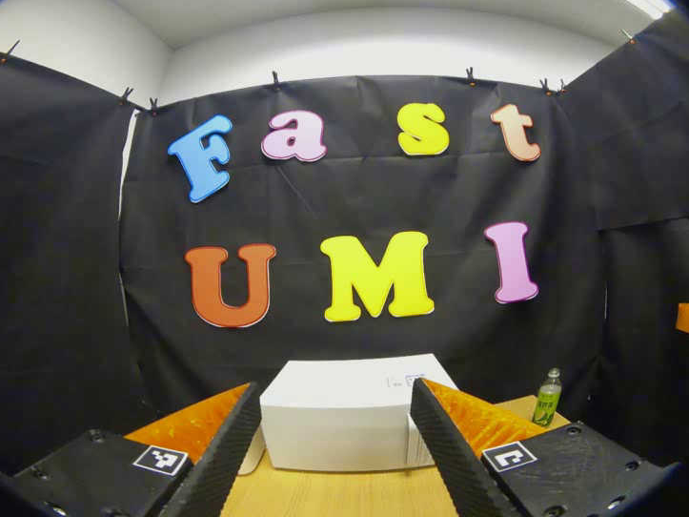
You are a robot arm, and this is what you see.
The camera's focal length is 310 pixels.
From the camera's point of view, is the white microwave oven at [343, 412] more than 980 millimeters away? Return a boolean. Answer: false
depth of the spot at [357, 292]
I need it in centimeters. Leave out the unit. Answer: 94.5
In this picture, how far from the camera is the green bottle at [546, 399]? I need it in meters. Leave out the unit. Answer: 0.551
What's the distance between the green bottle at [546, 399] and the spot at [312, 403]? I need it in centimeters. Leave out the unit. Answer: 56.4
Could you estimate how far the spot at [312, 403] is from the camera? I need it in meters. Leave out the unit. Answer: 0.519
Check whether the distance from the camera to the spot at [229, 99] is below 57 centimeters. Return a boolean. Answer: false
